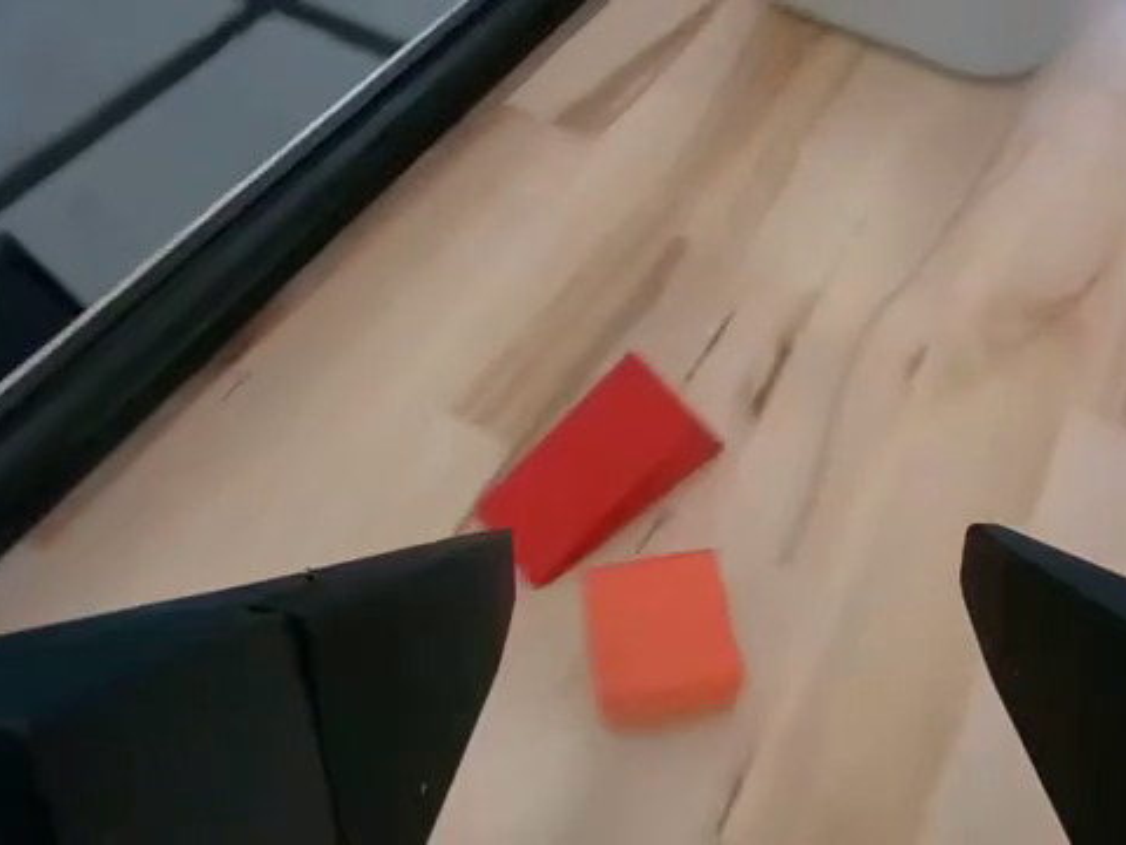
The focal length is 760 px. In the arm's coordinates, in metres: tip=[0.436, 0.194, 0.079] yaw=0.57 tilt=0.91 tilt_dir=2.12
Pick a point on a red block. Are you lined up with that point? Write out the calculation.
Red block: at (594, 465)
Spot straight below the gripper: (715, 660)
Error right in the image ~ -0.028 m
Error up in the image ~ 0.053 m
Image right, in the arm's axes = (cos(yaw), sin(yaw)) = (cos(0.57), sin(0.57)) = (0.842, 0.540)
Image up, in the arm's axes = (-sin(yaw), cos(yaw)) = (-0.540, 0.842)
Move = error right * image right + error up * image up = -0.028 * (0.842, 0.540) + 0.053 * (-0.540, 0.842) = (-0.052, 0.030) m
Target = tip + move = (0.436, 0.194) + (-0.052, 0.030) = (0.384, 0.224) m
Distance to move = sqrt((-0.052)**2 + 0.030**2) = 0.060 m
Lined up (within 0.02 m)? 0.060 >= 0.02, so no
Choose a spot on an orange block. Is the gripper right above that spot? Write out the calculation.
Orange block: at (662, 634)
Spot straight below the gripper: (715, 660)
Error right in the image ~ -0.010 m
Error up in the image ~ 0.005 m
Image right, in the arm's axes = (cos(yaw), sin(yaw)) = (cos(0.57), sin(0.57)) = (0.842, 0.540)
Image up, in the arm's axes = (-sin(yaw), cos(yaw)) = (-0.540, 0.842)
Move = error right * image right + error up * image up = -0.010 * (0.842, 0.540) + 0.005 * (-0.540, 0.842) = (-0.011, -0.001) m
Target = tip + move = (0.436, 0.194) + (-0.011, -0.001) = (0.425, 0.193) m
Distance to move = sqrt((-0.011)**2 + (-0.001)**2) = 0.011 m
Lined up (within 0.02 m)? 0.011 < 0.02, so yes
